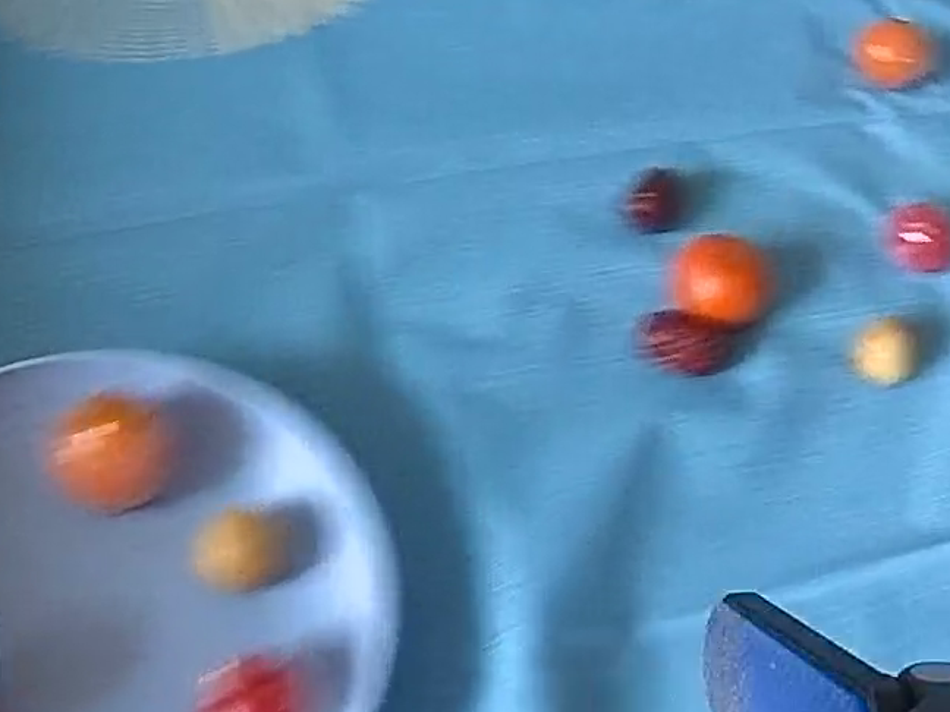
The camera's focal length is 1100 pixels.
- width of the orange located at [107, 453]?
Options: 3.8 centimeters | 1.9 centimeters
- 3.8 centimeters
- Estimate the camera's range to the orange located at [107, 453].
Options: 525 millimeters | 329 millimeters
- 329 millimeters
